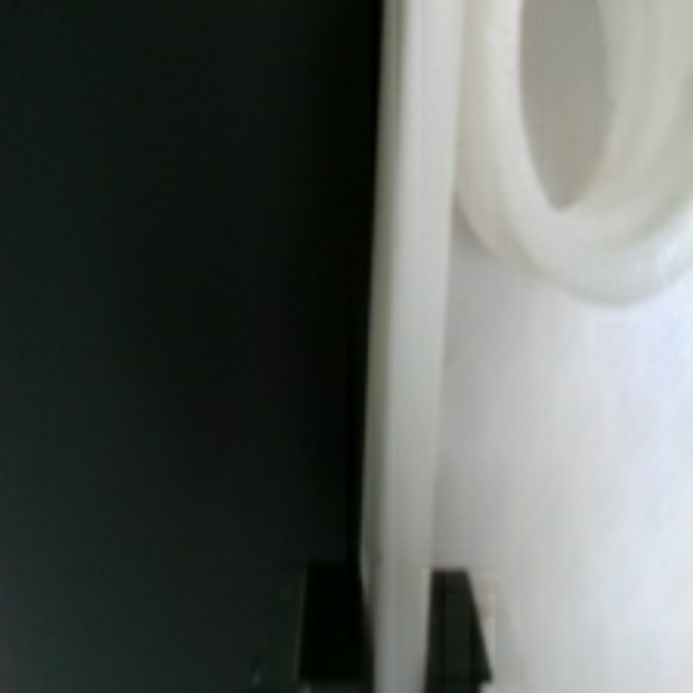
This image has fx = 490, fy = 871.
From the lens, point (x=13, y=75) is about 9.6 centimetres away.
